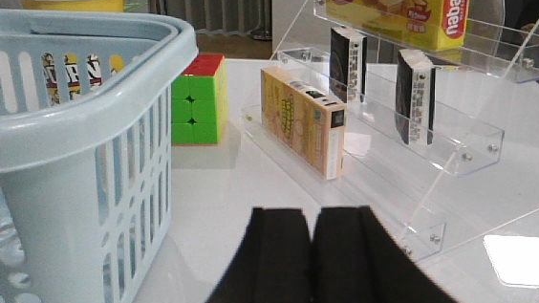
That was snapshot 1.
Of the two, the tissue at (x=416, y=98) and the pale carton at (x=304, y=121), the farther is the pale carton.
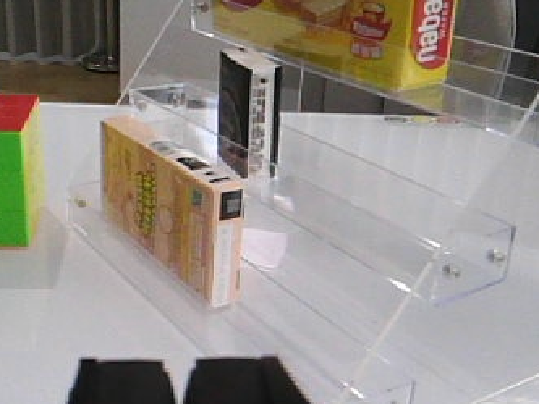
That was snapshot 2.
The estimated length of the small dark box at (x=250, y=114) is 0.080 m.
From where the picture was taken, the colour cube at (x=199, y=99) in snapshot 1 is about 0.557 m away.
